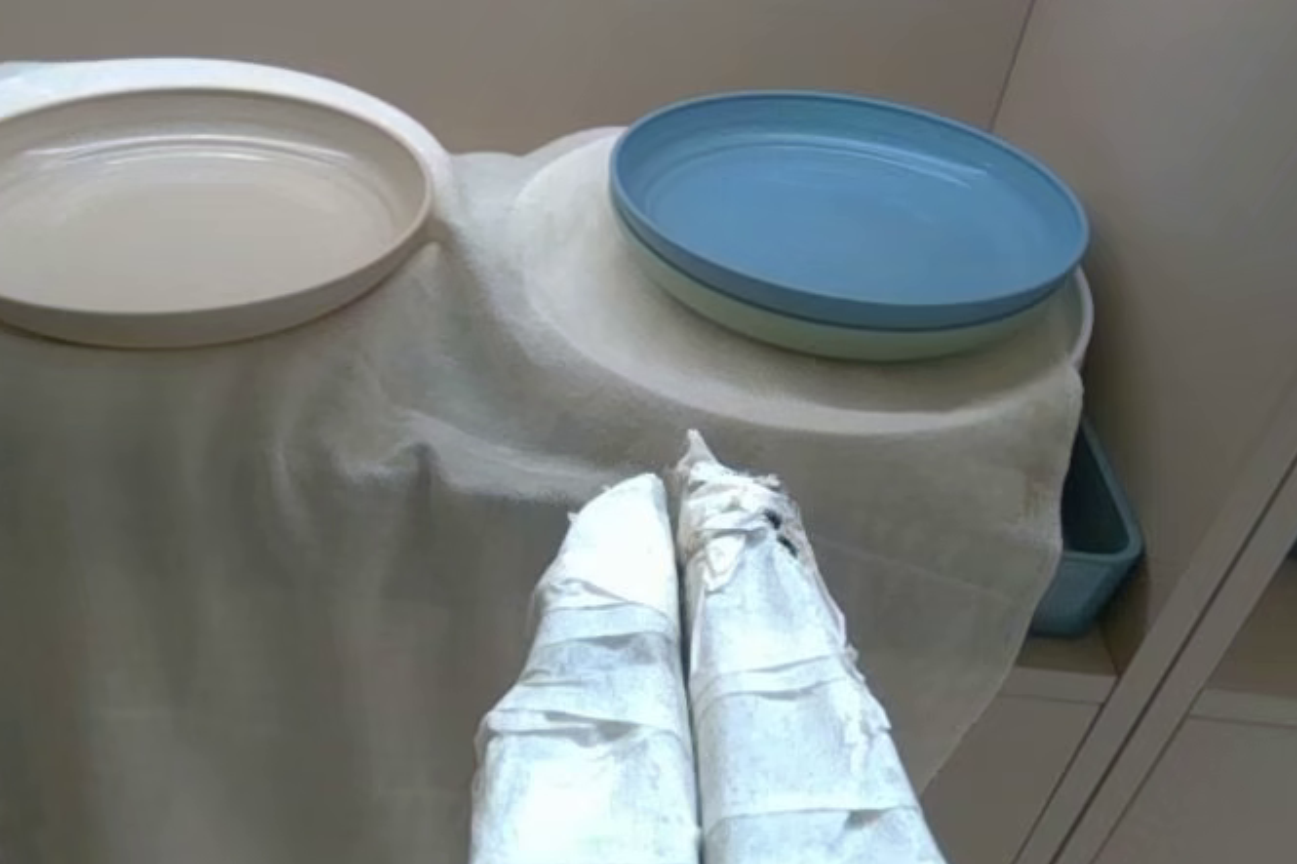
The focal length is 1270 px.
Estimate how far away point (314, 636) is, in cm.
46.4
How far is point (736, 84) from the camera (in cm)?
66.6
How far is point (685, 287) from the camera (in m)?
0.479
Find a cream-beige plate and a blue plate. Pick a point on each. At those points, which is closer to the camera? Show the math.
Cream-beige plate: pixel (153, 221), depth ≈ 49.4 cm
Blue plate: pixel (839, 205), depth ≈ 54.6 cm
Depths: 49.4 < 54.6
Closer: cream-beige plate
